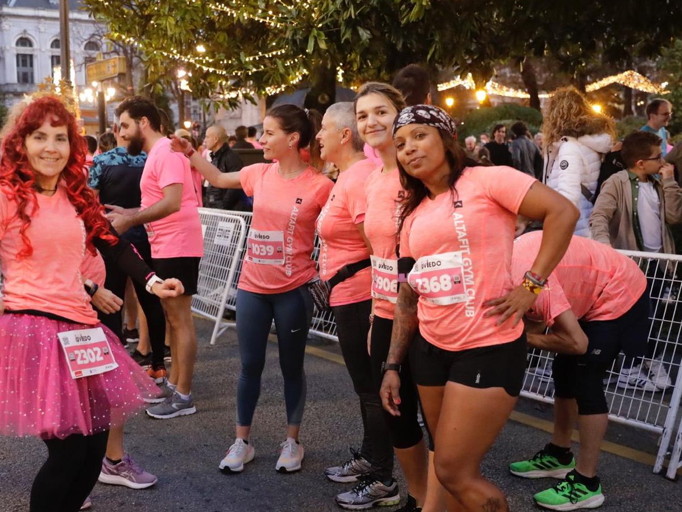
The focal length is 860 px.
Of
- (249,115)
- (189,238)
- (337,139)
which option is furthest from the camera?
(249,115)

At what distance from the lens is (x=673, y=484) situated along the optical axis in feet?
15.1

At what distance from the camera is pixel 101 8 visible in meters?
13.3

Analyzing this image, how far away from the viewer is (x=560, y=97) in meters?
6.56

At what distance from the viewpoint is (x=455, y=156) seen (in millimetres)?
3177

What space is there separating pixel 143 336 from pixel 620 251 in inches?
165

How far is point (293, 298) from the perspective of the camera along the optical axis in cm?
473

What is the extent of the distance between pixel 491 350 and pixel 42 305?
1791mm

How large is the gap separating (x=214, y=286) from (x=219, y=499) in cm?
471

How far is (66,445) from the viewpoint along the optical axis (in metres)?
3.39

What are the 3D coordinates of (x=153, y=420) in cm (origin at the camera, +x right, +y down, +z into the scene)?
(-126, 110, 573)

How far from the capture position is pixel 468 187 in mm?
3117

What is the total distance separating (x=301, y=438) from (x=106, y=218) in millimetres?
2107

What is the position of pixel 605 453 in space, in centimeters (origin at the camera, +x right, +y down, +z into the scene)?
(155, 116, 509)

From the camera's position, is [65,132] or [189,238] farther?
[189,238]

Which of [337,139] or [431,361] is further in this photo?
[337,139]

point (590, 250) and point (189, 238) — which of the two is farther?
point (189, 238)

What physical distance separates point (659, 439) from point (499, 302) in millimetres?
2898

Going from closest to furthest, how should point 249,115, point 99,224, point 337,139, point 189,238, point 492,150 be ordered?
point 99,224 < point 337,139 < point 189,238 < point 492,150 < point 249,115

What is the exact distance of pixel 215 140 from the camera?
10766 millimetres

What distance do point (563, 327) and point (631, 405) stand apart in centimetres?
160

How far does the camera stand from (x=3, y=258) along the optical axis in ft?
11.7

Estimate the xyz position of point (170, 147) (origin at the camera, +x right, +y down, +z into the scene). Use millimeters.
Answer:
(-1096, -699, 5514)
